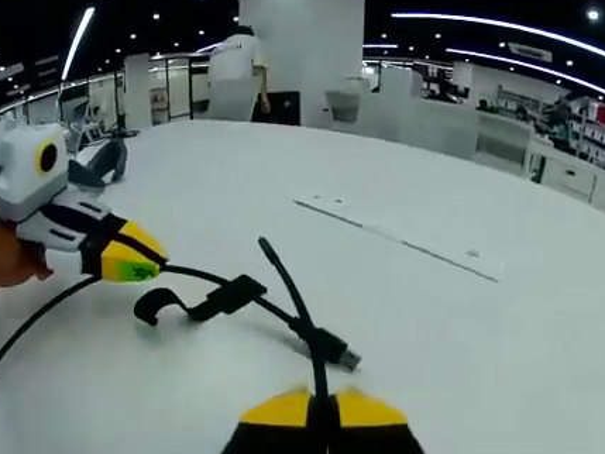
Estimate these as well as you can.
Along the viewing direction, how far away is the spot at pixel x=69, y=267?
I'd estimate 0.267 metres.
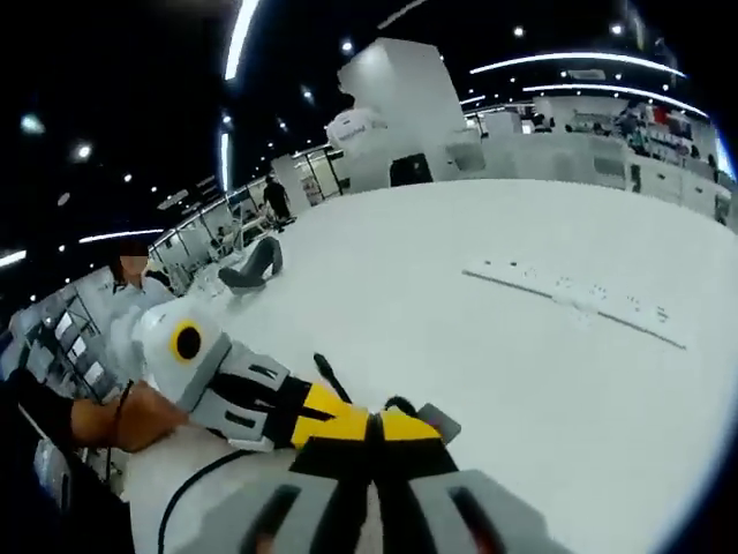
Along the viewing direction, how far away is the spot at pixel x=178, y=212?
I'd estimate 4.628 metres.
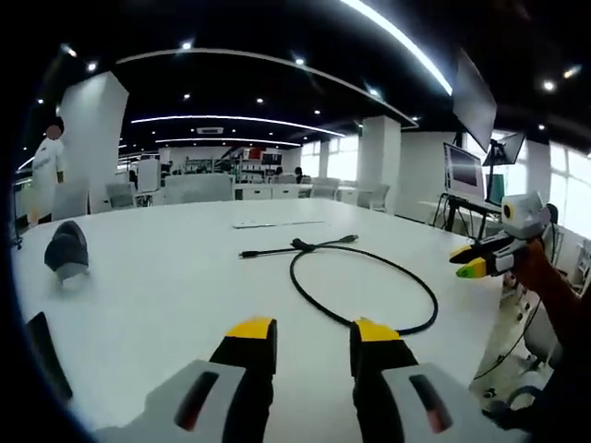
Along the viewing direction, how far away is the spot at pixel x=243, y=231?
I'd estimate 0.485 metres.
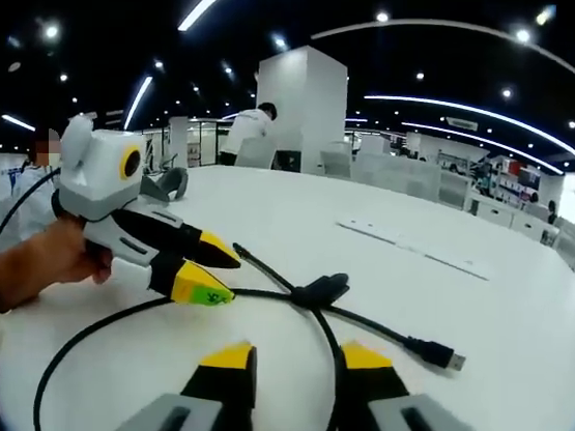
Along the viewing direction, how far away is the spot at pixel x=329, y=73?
I'd estimate 2.600 metres.
